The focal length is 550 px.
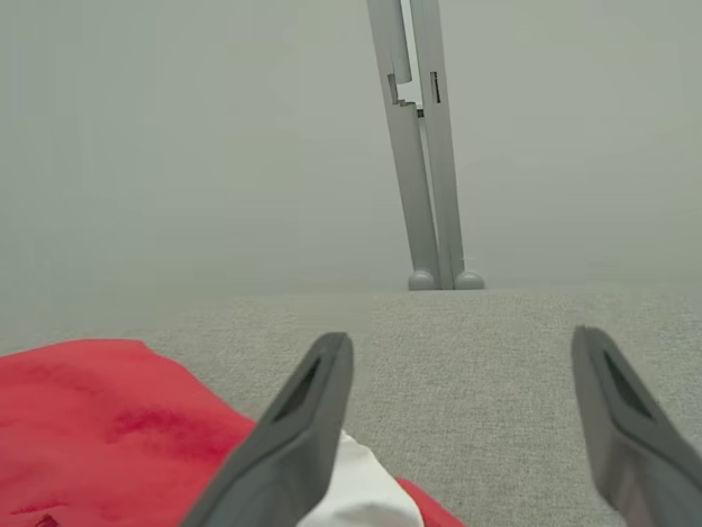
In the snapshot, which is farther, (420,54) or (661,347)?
(420,54)

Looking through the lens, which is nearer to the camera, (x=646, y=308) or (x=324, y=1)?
(x=646, y=308)

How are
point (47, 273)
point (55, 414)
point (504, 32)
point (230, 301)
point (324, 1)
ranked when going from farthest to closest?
point (47, 273)
point (324, 1)
point (504, 32)
point (230, 301)
point (55, 414)

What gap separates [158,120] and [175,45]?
10.4 centimetres

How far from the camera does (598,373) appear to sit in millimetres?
89

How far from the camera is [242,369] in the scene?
396 millimetres

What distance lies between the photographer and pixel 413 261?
776mm

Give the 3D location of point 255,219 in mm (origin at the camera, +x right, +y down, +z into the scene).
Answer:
(-129, -60, 824)

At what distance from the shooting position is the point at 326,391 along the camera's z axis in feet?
0.311

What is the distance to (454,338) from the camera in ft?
1.246

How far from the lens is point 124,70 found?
2.577 feet

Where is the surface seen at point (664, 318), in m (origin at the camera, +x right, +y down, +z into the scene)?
(0.218, 0.038, 0.356)

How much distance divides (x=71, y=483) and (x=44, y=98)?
0.701 meters

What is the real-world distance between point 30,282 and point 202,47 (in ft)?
1.748

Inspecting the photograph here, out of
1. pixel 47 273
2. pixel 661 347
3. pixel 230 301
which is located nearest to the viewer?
pixel 661 347

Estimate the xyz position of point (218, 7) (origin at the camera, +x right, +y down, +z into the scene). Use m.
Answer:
(-0.152, -0.302, 0.710)

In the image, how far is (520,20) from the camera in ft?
1.957

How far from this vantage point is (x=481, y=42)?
0.620 metres

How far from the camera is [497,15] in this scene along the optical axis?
602 mm

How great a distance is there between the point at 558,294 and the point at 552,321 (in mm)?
48

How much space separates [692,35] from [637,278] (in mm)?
287

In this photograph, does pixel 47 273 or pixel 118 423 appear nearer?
pixel 118 423

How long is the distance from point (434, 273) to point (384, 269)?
0.072 meters
